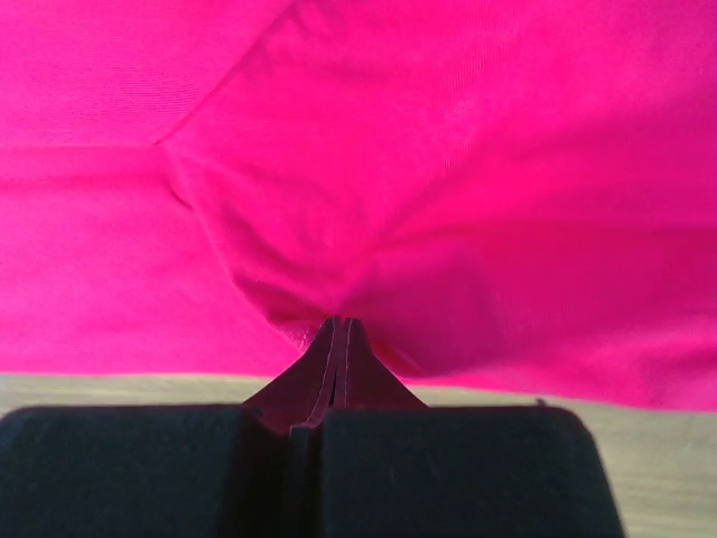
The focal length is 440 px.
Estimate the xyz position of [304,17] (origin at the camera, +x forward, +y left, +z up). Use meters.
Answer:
(0.125, 0.016, 0.073)

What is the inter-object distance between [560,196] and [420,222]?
4.5 centimetres

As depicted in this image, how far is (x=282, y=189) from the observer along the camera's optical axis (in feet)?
0.503

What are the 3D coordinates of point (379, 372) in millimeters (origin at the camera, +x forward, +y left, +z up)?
(96, -4, -22)

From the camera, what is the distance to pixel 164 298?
187 mm

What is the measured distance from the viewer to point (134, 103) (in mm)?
151

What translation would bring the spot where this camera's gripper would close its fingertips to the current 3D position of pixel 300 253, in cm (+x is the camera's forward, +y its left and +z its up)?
(1.3, 1.6, 2.6)

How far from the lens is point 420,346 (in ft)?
0.546

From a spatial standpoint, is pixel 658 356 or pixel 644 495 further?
pixel 644 495

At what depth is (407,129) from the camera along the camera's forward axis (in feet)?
0.452

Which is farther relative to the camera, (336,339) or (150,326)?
(150,326)

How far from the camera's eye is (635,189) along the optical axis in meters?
0.133

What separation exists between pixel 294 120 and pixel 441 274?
7.1 centimetres

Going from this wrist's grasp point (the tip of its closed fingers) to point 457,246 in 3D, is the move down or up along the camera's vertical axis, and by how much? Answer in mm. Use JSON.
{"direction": "up", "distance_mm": 28}

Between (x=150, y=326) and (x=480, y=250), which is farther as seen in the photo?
(x=150, y=326)

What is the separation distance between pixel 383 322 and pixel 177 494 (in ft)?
0.444

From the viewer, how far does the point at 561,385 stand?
6.56 inches

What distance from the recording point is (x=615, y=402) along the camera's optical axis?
169mm

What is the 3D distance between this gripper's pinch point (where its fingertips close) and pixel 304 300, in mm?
26

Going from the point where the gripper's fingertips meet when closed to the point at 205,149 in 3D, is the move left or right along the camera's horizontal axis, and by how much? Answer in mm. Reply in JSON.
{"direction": "left", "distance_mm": 48}

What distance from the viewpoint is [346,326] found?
0.135 m

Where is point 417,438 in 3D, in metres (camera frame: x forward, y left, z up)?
(0.032, -0.004, -0.012)

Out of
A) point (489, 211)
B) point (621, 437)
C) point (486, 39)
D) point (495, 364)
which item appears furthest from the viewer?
point (621, 437)

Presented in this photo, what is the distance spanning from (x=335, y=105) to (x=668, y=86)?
9.5 cm

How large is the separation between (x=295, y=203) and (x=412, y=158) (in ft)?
0.144

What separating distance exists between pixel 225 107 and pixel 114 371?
153mm

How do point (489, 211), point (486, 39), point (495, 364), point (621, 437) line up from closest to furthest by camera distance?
point (486, 39) < point (489, 211) < point (495, 364) < point (621, 437)
